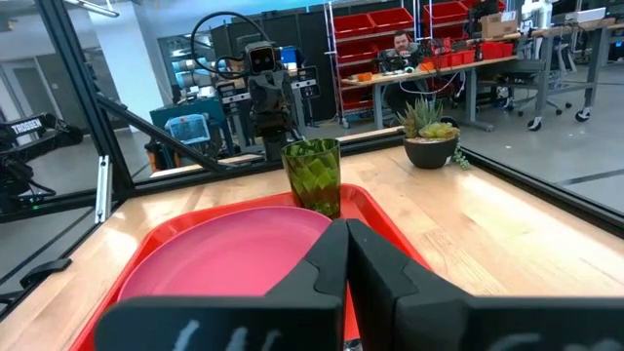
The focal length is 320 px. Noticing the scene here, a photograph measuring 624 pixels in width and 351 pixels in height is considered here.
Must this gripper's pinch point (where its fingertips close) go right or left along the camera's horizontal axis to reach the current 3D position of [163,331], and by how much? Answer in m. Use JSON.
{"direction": "left", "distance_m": 0.028}

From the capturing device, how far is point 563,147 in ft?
8.718

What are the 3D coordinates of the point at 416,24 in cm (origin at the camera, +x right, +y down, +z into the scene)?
(123.7, -182.0, 375.1)

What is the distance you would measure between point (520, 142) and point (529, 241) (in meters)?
3.081

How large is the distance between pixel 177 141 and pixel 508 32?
3.825 meters

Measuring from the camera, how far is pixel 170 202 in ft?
2.212

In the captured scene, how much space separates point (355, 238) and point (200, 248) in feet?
1.231

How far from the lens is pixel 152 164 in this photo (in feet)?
10.037

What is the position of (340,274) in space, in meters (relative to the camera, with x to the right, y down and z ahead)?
(0.006, 0.021, 0.067)

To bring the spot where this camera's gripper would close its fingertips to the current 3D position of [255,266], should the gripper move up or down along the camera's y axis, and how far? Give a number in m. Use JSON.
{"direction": "down", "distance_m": 0.092}

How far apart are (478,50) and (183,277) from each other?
3.821 m

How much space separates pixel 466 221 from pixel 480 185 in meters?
0.120

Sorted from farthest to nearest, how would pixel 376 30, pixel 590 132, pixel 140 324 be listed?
pixel 376 30 > pixel 590 132 > pixel 140 324

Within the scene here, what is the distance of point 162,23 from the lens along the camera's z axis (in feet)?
14.948

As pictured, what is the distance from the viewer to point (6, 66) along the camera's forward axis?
13.069 ft

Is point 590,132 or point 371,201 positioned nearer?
point 371,201

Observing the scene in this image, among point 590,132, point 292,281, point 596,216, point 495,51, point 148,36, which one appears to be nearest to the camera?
point 292,281

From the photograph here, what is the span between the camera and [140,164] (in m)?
3.700

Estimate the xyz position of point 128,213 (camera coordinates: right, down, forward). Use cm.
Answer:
(-38.6, 7.5, 65.5)

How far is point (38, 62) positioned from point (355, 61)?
13.282 ft

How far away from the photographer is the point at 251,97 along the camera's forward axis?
1.847ft

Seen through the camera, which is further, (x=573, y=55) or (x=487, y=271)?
(x=573, y=55)

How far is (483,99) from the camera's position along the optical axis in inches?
163.03

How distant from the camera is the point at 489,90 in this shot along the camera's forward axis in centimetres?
409.8

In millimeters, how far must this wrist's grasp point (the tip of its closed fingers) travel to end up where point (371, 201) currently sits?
377

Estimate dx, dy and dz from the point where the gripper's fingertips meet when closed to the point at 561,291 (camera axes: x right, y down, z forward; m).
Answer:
(0.221, 0.088, 0.183)
